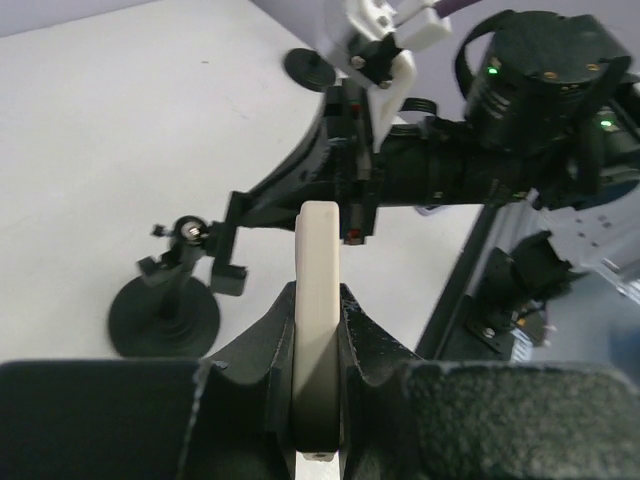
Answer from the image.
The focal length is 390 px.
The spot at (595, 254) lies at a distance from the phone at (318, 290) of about 49.4 cm.
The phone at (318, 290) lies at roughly 10.9 cm from the camera.
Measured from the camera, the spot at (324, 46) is 19.2 cm away.
